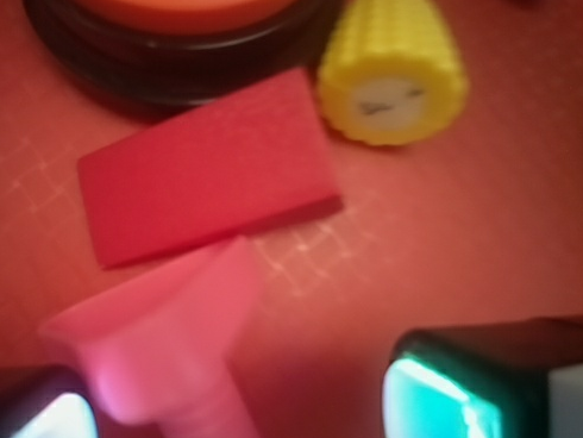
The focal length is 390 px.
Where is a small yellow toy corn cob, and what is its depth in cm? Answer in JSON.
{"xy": [395, 66], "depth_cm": 8.1}
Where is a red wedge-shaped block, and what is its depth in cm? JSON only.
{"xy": [205, 180], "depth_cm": 8.8}
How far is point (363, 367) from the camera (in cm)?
9.9
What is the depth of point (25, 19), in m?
0.102
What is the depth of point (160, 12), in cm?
7.6
